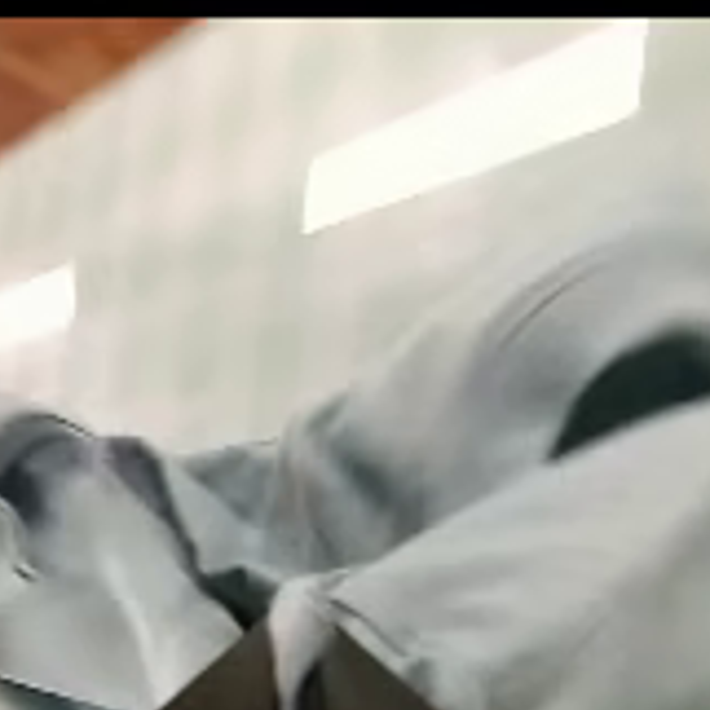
Between the spot at column 275, row 654 and the spot at column 174, row 399, the one more in the foreground is the spot at column 275, row 654.
The z-distance from the camera to the spot at column 377, row 125 is 54 cm.
The segment joining the spot at column 328, row 271 and the spot at column 377, row 125 has a length of 8 cm.
The camera depth at the spot at column 438, row 99 is 51 cm.
The spot at column 381, row 156 lies at a distance from the spot at column 438, row 99 of about 4 cm.
The actual distance between the spot at column 227, row 355 and the spot at column 275, row 654 is close to 42 cm.
Along the camera's viewing axis, the spot at column 227, row 355 is 58 cm out.
